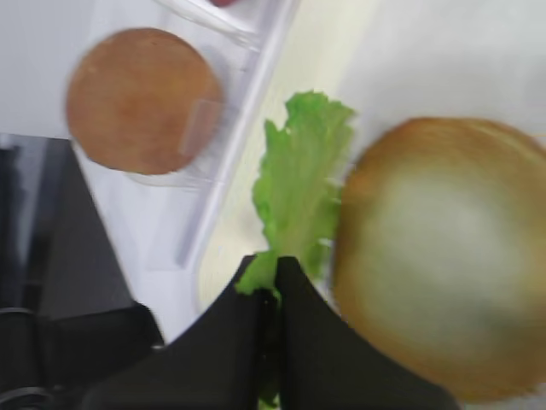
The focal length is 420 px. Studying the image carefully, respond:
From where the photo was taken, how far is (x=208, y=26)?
31.5 cm

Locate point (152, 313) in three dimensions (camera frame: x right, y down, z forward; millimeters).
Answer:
(-115, 113, 391)

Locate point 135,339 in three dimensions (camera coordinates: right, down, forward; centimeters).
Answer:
(-13.3, 14.0, 39.8)

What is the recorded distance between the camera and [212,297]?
0.874 feet

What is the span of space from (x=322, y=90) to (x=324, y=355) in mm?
163

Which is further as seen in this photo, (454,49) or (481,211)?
(454,49)

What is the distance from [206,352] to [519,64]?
0.439ft

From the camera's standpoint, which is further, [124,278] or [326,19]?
[124,278]

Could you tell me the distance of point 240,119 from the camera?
11.00 inches

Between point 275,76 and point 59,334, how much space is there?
1.039ft

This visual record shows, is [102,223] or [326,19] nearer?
[326,19]

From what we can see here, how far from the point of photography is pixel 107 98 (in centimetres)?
24.9

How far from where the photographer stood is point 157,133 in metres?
0.27

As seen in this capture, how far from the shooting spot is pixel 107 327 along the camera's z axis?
1.311ft

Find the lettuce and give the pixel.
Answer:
(299, 179)

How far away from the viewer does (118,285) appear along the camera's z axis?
0.46 metres

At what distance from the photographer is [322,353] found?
70mm

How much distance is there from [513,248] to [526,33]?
0.07 meters
